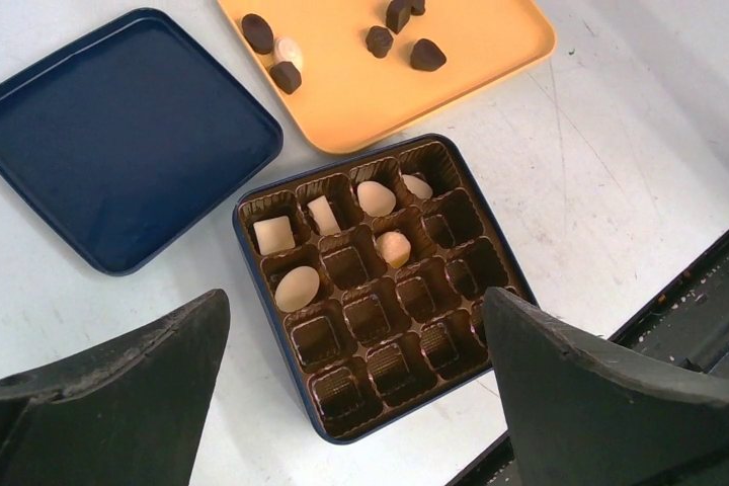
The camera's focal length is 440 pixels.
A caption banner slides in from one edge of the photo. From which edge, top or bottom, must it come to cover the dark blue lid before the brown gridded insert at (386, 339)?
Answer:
top
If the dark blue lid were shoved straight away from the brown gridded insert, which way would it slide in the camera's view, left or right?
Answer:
left
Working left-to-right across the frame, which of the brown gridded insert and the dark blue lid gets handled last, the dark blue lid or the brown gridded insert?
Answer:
the brown gridded insert
